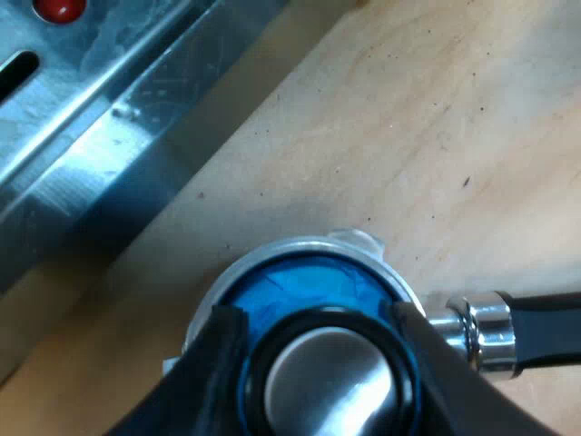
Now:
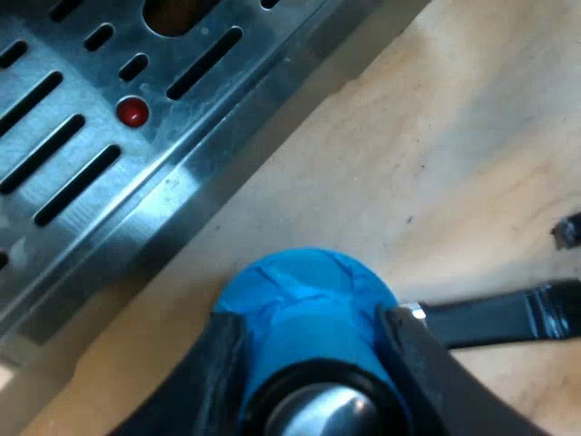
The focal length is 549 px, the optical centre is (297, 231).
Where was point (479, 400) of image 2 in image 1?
on the gripper
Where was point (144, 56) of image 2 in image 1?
out of view
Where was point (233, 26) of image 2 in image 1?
out of view
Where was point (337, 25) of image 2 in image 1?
out of view
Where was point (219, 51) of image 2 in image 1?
out of view
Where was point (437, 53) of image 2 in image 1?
out of view
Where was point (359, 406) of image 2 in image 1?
moved
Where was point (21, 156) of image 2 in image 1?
out of view
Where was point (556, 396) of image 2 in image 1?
out of view
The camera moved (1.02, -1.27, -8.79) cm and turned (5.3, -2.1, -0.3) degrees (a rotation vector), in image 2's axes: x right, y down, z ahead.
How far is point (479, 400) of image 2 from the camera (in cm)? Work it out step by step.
Match in image 1: it moves with the camera, so can't triangulate
Depth ≈ 8.2 cm
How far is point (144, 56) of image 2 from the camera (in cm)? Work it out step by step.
Match in image 1: out of view, so can't triangulate
Depth ≈ 19.1 cm
